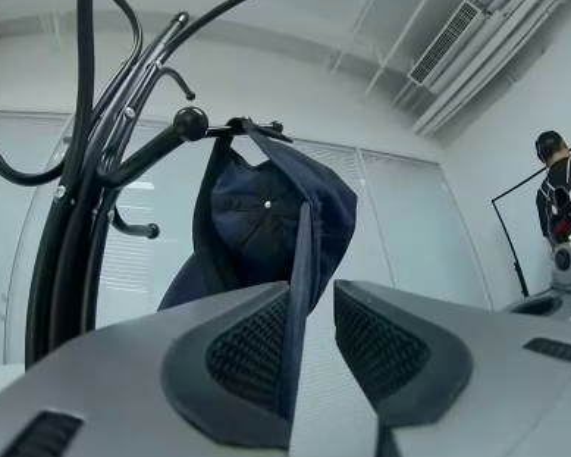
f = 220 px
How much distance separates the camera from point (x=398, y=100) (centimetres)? 212
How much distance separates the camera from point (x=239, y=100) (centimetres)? 158
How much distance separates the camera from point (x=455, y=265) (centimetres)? 158
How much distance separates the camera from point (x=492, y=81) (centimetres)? 133
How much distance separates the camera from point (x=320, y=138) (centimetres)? 164
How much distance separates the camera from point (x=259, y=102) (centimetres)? 162
